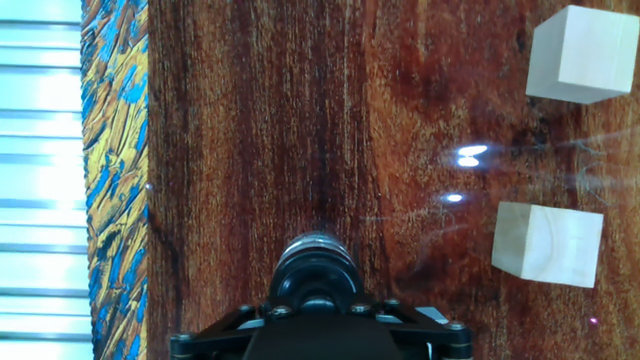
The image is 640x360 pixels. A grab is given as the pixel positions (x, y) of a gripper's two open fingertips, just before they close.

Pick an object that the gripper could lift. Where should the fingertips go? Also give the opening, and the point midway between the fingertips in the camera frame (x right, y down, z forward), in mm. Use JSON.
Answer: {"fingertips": [[535, 290], [541, 189]], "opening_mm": 85, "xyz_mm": [179, 45, 380]}

